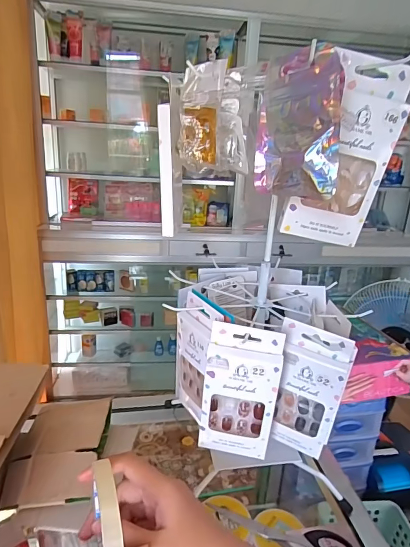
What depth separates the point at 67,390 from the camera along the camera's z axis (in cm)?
205.6

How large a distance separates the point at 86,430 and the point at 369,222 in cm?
220.5

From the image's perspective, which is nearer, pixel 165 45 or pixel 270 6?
pixel 270 6

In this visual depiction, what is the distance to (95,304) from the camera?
1.941 metres

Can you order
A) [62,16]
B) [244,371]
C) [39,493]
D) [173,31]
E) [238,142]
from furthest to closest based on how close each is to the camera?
[173,31], [62,16], [39,493], [244,371], [238,142]

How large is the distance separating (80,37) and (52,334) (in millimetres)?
1417

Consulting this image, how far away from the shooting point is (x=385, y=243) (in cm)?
206.8

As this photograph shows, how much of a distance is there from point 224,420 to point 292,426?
0.074 m

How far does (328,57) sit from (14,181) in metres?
1.361

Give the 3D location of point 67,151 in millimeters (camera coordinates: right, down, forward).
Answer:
(-677, -601, 1865)

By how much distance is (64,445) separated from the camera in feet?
1.443

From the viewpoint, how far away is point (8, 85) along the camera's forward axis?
124.1 centimetres

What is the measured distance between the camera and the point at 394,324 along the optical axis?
1.251 m

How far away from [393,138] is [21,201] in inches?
56.10

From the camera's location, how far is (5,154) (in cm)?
126.1

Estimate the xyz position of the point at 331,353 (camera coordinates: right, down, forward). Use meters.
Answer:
(0.119, 0.075, 0.357)

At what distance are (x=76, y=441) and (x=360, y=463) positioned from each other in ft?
1.614

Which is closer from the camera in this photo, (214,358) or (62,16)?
(214,358)

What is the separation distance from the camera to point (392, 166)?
2071 millimetres

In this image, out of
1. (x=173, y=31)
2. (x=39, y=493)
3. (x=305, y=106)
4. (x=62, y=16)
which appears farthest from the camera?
(x=173, y=31)

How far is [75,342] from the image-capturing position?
2.285 m

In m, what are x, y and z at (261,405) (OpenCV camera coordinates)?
(0.055, 0.129, 0.369)

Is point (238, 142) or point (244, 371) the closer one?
point (238, 142)
